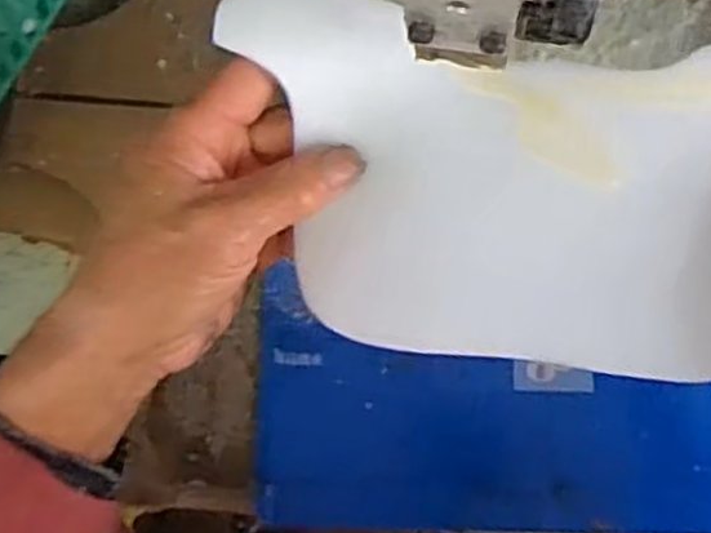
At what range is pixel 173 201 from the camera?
31.1 centimetres

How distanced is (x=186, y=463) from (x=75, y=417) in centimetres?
20.5

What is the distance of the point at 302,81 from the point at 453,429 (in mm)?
256

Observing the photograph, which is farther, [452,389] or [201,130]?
[452,389]

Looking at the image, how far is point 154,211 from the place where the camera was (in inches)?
12.15

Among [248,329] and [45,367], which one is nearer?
[45,367]

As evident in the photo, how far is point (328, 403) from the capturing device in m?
0.517

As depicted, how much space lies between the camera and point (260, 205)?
316 mm

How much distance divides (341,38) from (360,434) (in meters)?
0.265

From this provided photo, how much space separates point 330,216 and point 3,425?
136 mm

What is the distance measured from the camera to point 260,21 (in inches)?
12.56

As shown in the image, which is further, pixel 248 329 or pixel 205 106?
pixel 248 329

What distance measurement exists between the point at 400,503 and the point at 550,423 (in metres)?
0.098

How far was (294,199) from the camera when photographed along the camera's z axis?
0.324 m

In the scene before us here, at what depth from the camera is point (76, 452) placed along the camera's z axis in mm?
335

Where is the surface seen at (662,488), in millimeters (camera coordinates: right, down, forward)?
(178, 128, 501)

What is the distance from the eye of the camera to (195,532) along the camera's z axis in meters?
0.588

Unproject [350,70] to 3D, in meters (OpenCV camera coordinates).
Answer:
(-0.002, -0.075, 0.328)

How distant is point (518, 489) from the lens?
0.512 metres

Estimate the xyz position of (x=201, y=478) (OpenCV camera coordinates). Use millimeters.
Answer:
(-86, 120, 519)

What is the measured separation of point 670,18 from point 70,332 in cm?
41.6
